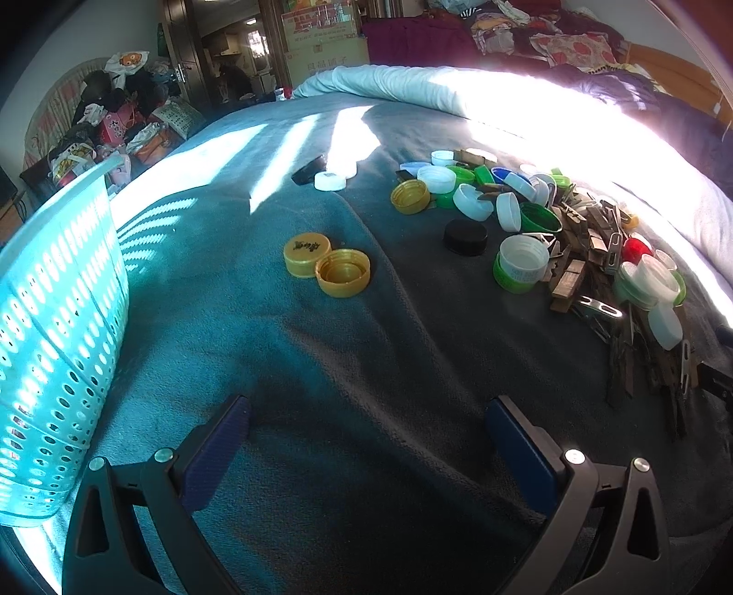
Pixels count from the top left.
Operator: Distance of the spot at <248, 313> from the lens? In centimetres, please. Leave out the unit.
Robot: 14.7
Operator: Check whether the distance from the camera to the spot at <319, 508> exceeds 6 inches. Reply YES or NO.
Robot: NO
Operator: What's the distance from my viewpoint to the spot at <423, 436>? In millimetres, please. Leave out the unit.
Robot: 98
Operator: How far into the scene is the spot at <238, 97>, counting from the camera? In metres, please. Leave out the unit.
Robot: 2.490
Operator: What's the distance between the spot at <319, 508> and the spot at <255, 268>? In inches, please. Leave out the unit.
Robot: 5.8
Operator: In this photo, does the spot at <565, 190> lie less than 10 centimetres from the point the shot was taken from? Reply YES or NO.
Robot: NO
